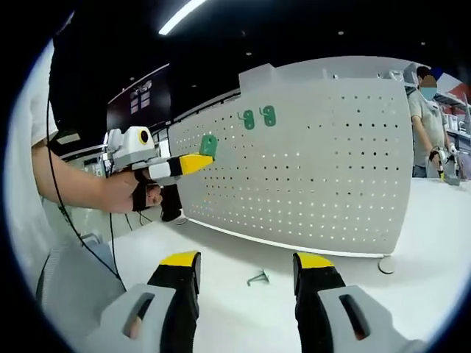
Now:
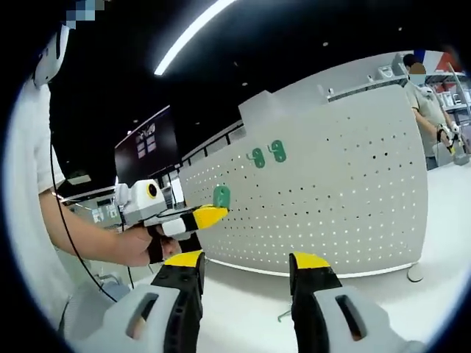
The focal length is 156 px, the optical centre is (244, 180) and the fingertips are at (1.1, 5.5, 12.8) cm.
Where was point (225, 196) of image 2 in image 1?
[212, 144]
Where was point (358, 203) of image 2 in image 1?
[339, 179]
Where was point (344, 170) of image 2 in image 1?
[330, 144]
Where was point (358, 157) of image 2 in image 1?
[345, 135]
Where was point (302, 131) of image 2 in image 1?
[295, 100]
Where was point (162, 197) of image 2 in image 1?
[152, 144]
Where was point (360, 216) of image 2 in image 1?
[339, 193]
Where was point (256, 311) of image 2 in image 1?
[226, 272]
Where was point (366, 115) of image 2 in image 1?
[361, 99]
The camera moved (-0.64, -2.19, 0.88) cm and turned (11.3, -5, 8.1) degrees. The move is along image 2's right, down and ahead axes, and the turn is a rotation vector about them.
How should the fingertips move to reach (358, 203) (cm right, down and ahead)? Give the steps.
In image 1: (339, 179)
Lens distortion: too large to triangulate
Estimated depth ≈ 22.8 cm
Right of the camera ≈ 20.7 cm
Down from the camera ≈ 4.1 cm
Offset = (right, down, depth) − fingertips = (20.7, 4.1, 22.8) − (1.1, 5.5, 12.8) = (19.6, -1.4, 10.0) cm
Between the fingers? no
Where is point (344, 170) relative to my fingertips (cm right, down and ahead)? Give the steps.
In image 1: (330, 144)
Lens distortion: too large to triangulate
Estimated depth ≈ 23.8 cm
Right of the camera ≈ 17.8 cm
Down from the camera ≈ -1.9 cm
Offset = (right, down, depth) − fingertips = (17.8, -1.9, 23.8) − (1.1, 5.5, 12.8) = (16.7, -7.4, 11.0) cm
Between the fingers? no
